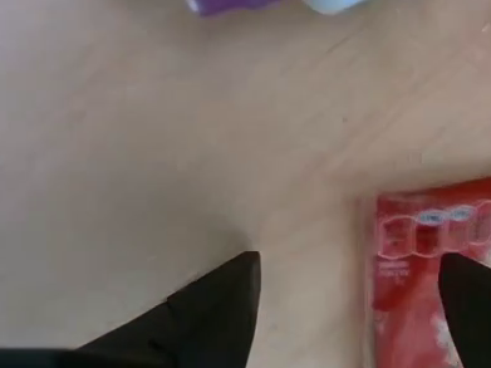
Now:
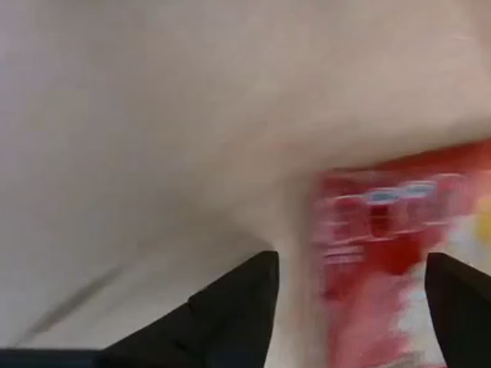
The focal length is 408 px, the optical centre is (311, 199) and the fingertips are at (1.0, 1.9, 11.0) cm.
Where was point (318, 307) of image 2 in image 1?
[370, 317]
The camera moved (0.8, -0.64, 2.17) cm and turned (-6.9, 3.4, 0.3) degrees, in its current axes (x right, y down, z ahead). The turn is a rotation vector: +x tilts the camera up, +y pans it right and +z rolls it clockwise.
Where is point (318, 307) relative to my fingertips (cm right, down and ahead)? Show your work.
Same point in image 1: (370, 317)
Lens distortion: small
Corrected for the turn = (370, 317) rotated by (6.9, -3.4, -0.3) degrees = (345, 264)
Shift in y = 264 - 307 = -43 px
Pixels from centre = 264 - 199 = 65 px
Depth = (focal length * move down - pixels from centre * move ahead) / shift = (408 * (-0.64) - 65 * 2.17) / (-43) = (-261.12 - 141.05) / (-43) = -402.17 / (-43) = 9.4 cm
Right of the camera = (x - centre x) * depth / focal length = (318 - 311) * 9.4 / 408 = 0.2 cm
Down from the camera = (y - centre y) * depth / focal length = (307 - 199) * 9.4 / 408 = 2.5 cm
Offset = (right, down, depth) - fingertips = (0.2, 2.5, 9.4) - (1.0, 1.9, 11.0) = (-0.8, 0.6, -1.6) cm
Would closing now pinch that exact spot? yes
